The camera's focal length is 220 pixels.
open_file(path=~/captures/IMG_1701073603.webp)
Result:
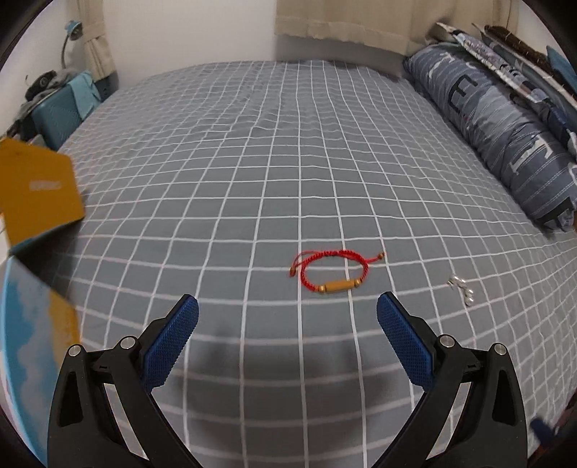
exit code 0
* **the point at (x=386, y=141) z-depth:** 43.0 cm
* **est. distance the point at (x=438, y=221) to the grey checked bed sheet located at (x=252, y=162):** 31.0 cm
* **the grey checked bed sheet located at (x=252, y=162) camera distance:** 34.8 cm
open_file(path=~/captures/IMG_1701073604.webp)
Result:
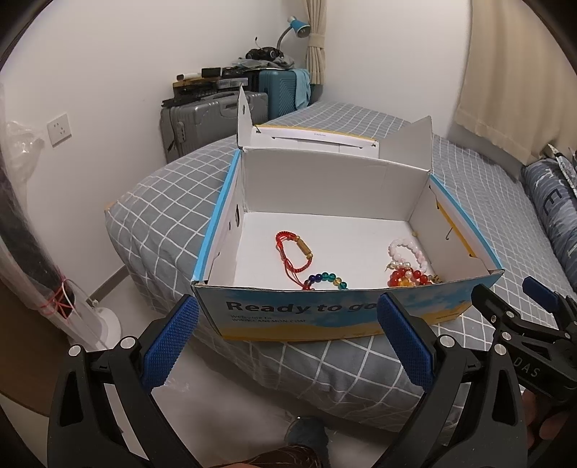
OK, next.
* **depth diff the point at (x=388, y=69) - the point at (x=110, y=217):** 51.8 cm
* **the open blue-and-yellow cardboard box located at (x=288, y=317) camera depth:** 17.8 cm
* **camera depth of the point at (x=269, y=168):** 32.8 cm
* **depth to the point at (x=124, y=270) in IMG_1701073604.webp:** 84.6 cm
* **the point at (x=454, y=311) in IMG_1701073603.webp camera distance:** 18.7 cm
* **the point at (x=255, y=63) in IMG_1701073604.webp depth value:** 82.6 cm
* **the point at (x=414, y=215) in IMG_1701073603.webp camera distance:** 28.2 cm
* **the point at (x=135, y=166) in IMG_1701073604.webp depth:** 72.6 cm
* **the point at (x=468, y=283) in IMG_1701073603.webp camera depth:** 20.7 cm
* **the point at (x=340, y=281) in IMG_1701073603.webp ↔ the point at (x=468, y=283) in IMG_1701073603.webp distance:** 17.9 cm
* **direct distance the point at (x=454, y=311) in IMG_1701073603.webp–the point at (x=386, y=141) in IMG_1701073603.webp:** 38.6 cm
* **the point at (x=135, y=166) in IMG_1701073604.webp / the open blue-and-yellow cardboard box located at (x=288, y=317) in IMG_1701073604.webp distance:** 90.6 cm
